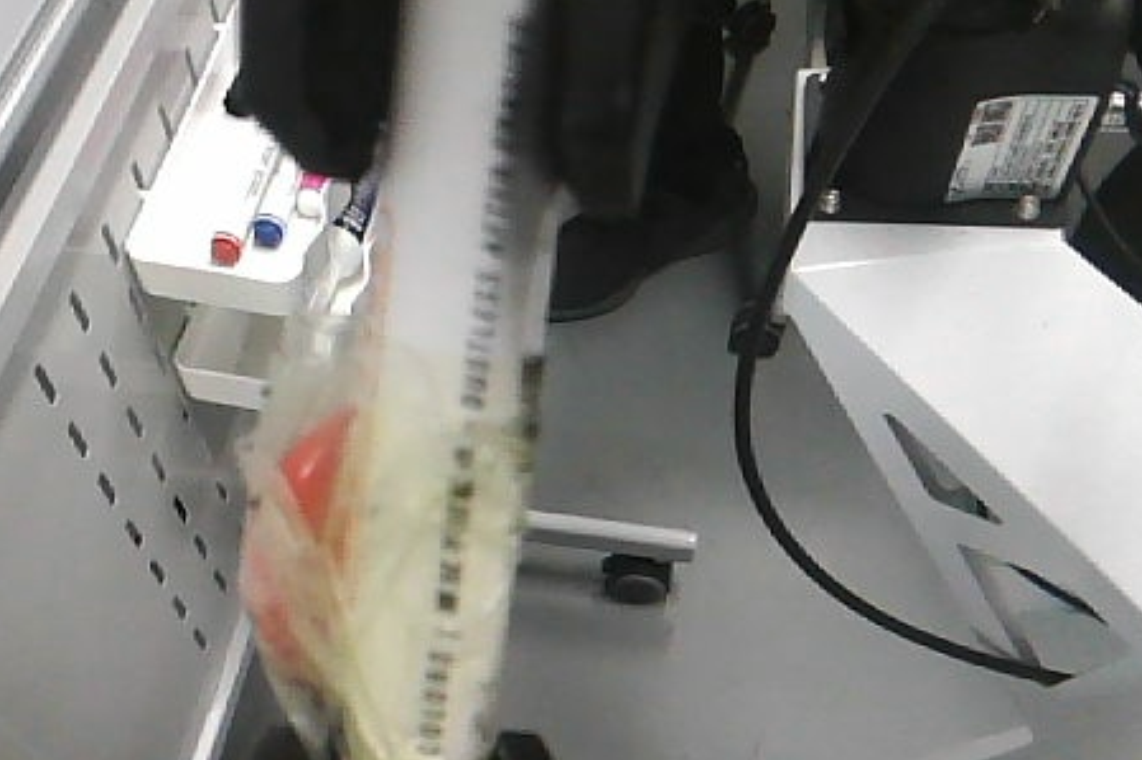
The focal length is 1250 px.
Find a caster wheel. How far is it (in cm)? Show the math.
Pixel: (634, 580)
Endpoints: (604, 580), (670, 580)
Size in pixels = 670 - 604 = 66 px
Actual size: about 6.2 cm
Depth = focal length * actual size / size in pixels = 1250 * 6.2 / 66 = 117.4 cm
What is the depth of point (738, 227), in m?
1.474
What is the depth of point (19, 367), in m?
0.505
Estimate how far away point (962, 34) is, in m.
0.394
